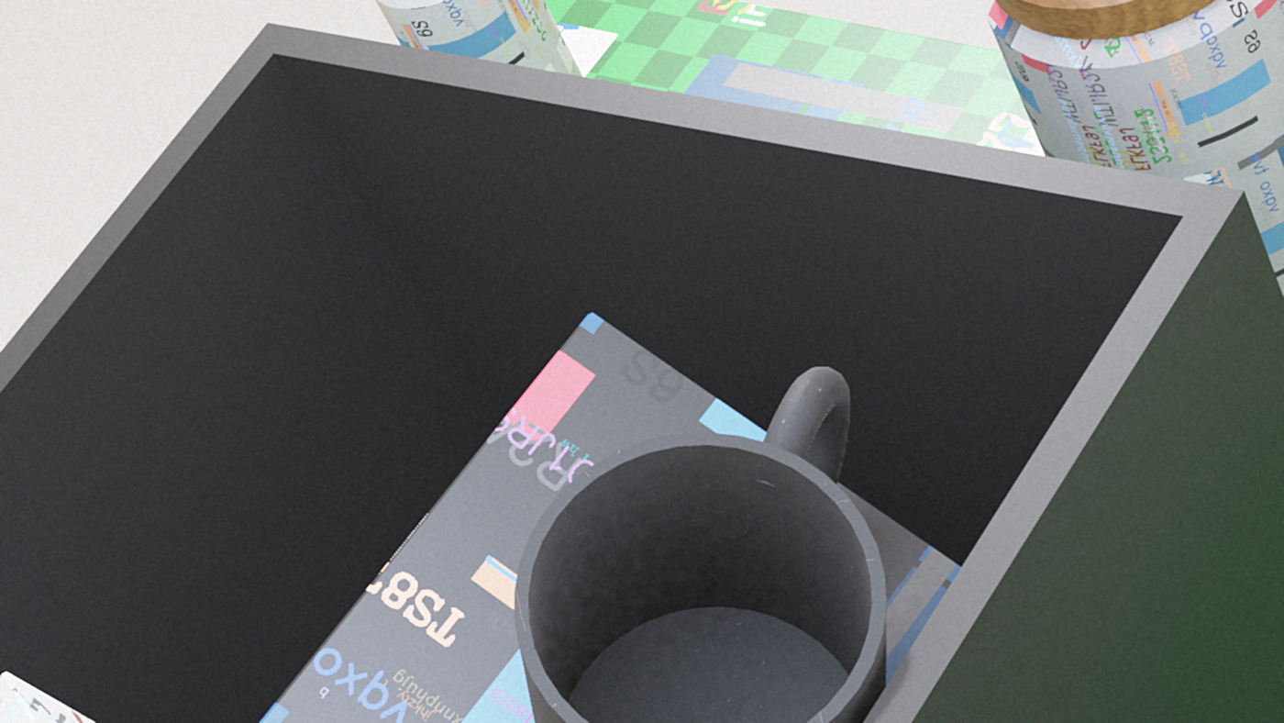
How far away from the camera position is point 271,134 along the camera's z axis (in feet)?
3.311

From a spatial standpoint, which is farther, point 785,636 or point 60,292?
point 60,292

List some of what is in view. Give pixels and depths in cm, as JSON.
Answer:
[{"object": "mug", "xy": [709, 580], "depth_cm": 85.9}]

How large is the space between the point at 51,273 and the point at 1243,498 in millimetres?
1743

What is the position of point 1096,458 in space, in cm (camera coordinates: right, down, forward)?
(9.7, 2.1, 80.4)

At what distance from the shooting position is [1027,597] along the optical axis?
0.793m

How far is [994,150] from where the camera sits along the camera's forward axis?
0.873 m

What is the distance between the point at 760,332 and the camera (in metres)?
0.978

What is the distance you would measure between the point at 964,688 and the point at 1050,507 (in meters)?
0.044

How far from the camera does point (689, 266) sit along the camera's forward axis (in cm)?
97.1

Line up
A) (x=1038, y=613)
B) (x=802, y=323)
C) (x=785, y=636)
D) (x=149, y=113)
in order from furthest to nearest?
(x=149, y=113)
(x=802, y=323)
(x=785, y=636)
(x=1038, y=613)

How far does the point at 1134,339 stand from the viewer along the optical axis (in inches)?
32.10

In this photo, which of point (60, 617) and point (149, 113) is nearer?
point (60, 617)

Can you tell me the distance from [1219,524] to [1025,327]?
8.0cm

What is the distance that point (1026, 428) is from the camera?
0.942 meters

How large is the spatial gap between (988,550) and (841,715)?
0.049 m

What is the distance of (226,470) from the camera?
1019 mm

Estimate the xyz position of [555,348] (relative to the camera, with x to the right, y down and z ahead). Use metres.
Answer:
(-0.024, -0.004, 1.047)
